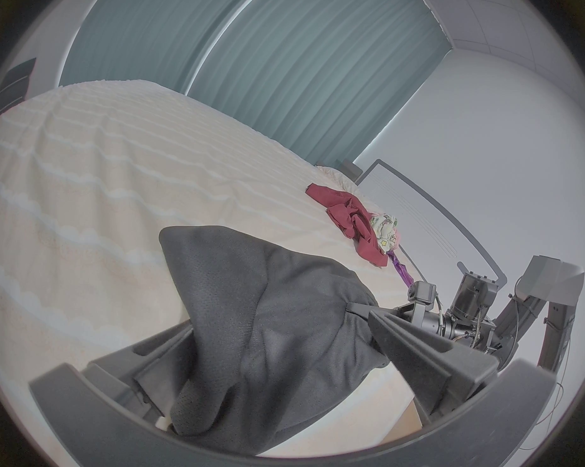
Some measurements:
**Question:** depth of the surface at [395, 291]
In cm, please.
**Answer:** 45.8

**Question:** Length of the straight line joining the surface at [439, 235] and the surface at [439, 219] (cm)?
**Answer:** 11.2

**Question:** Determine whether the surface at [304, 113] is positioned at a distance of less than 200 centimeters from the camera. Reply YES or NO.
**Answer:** YES.

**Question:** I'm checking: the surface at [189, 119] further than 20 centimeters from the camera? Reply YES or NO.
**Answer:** YES.

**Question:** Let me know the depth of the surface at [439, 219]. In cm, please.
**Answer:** 89.5

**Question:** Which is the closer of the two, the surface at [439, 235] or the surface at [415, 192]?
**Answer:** surface at [439, 235]

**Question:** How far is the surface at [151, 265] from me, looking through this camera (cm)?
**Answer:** 11.7

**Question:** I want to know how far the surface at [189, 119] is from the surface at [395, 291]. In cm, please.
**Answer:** 91.4

